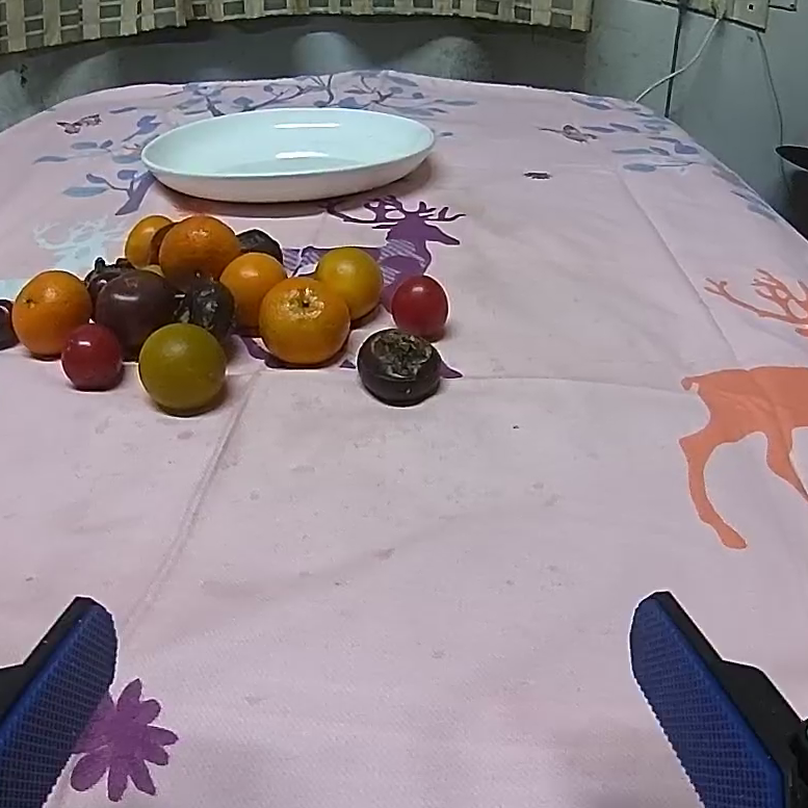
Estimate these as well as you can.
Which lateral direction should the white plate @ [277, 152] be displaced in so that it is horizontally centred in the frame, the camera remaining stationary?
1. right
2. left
1

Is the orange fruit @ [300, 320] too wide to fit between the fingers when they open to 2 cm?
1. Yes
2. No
1

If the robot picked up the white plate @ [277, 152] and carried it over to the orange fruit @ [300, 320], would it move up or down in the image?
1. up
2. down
2

